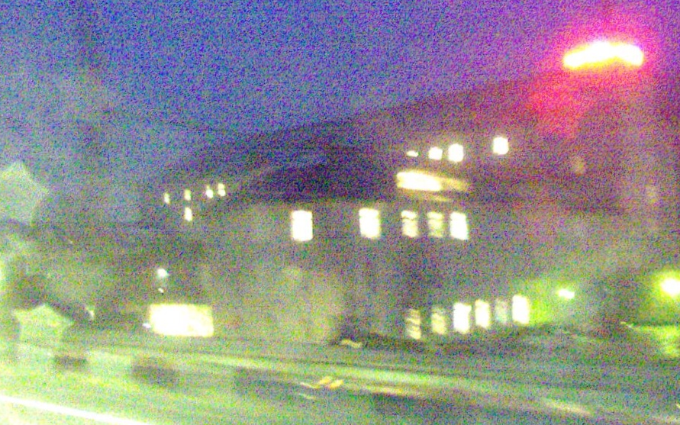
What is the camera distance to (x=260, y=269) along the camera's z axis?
5257 cm

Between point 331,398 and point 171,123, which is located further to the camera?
point 331,398

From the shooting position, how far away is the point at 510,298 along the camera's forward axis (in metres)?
63.6

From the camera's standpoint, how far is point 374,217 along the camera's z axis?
51.2 metres

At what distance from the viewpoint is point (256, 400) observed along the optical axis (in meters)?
22.3

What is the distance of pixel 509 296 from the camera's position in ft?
209

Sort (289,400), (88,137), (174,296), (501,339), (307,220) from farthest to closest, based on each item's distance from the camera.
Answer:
(174,296)
(501,339)
(307,220)
(289,400)
(88,137)

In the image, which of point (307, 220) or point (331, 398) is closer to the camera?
point (331, 398)

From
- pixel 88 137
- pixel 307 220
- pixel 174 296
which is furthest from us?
pixel 174 296

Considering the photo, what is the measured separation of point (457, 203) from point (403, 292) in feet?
31.2

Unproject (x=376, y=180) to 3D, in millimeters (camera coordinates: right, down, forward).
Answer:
(2617, -2192, 55176)

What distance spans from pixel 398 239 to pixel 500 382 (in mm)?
46622

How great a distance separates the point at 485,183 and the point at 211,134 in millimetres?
45676

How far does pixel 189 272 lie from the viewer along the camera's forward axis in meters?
68.6

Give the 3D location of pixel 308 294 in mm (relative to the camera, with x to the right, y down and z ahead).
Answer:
(-2045, 5210, 49329)

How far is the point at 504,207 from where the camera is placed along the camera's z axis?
208 feet

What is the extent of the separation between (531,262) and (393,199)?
2015 cm

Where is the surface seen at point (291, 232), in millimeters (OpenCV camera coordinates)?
(-3250, 1307, 50711)

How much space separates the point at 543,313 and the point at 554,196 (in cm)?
1182

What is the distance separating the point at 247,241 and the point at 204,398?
3119cm

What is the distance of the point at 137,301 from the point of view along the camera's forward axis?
226ft

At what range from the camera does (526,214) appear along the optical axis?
66.6 m

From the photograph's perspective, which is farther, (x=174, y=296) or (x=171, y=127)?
(x=174, y=296)
